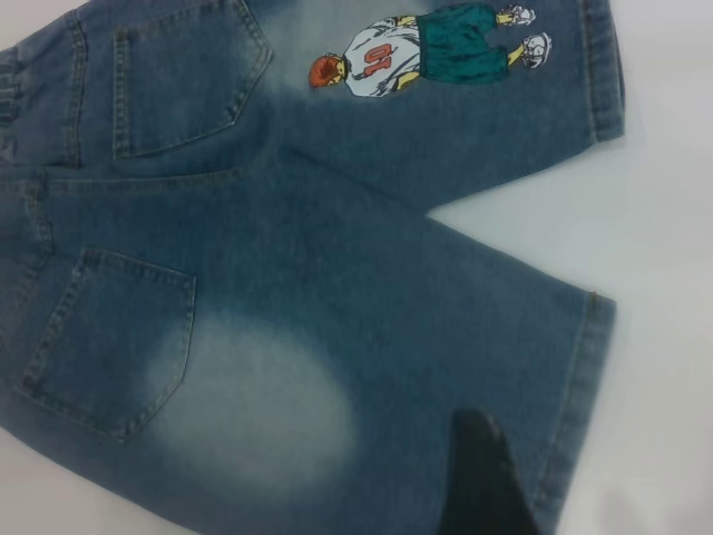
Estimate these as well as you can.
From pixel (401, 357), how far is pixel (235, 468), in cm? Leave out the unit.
12.3
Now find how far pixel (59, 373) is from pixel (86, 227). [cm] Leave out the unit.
10.8
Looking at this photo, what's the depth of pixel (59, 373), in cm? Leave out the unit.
47.6
